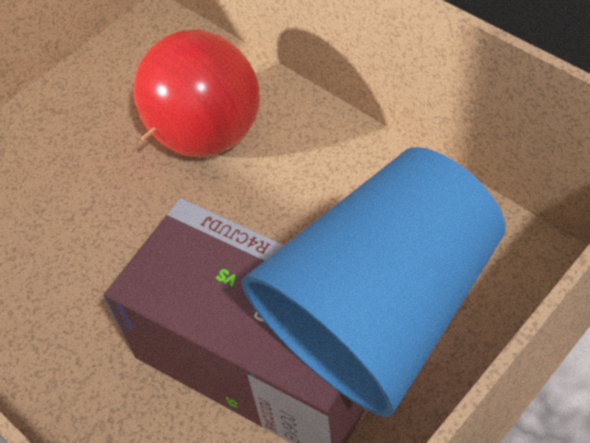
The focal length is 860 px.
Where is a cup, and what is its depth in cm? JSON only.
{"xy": [380, 276], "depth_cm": 32.4}
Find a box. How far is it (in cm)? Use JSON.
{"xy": [219, 329], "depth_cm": 40.4}
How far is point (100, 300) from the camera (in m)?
0.502
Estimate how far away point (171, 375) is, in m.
0.465
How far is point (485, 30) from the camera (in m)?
0.439
